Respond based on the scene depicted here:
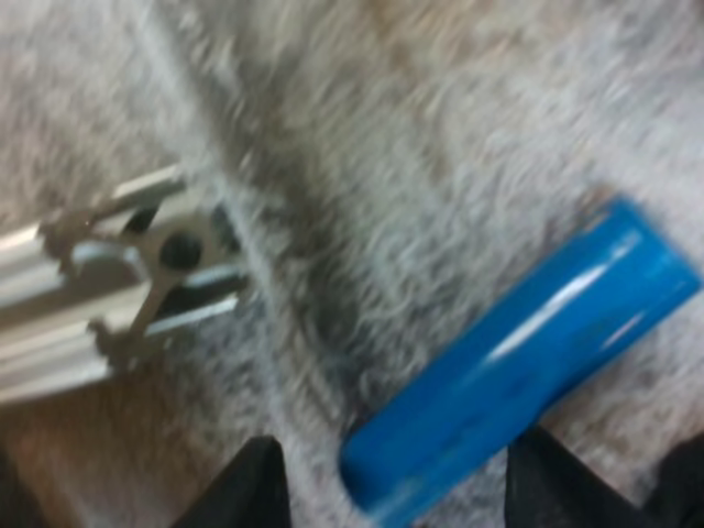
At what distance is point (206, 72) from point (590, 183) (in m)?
0.06

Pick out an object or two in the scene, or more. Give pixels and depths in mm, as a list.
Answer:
- aluminium rail (111, 298): 97 mm

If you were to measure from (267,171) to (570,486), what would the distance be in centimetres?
6.3

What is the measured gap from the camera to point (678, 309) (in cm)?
10.3

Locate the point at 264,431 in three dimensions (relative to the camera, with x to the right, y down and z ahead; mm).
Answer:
(-19, 29, 124)

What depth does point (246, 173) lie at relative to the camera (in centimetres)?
10.6

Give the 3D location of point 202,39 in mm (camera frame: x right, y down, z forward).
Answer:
(-24, -35, 99)

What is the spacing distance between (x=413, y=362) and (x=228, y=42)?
0.06 metres

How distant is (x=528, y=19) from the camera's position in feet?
0.30

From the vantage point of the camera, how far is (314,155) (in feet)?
0.34

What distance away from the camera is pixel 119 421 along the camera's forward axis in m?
0.13

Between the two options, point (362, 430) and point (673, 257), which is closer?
point (673, 257)

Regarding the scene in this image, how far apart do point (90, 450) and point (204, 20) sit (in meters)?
0.09

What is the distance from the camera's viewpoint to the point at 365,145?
0.10 meters

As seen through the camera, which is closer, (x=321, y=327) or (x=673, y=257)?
(x=673, y=257)

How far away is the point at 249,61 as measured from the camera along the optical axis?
0.10m

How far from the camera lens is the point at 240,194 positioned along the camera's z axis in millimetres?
107
